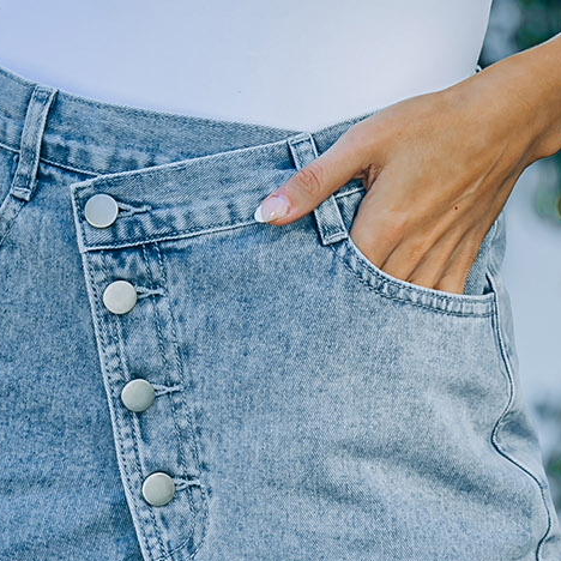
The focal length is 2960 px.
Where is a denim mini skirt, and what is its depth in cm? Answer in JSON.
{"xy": [188, 535], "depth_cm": 146.1}
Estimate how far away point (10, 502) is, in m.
1.50
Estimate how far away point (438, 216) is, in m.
1.46
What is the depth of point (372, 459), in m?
1.46
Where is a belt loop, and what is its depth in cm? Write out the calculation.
Location: (32, 139)
Edges: (19, 198), (41, 83)
Apparent size = √((41 − 19)² + (198 − 83)²) = 117 px
Real size ≈ 6.0 cm
Depth = focal length × real size ÷ apparent size = 2960 × 6.0 ÷ 117 = 151.8 cm
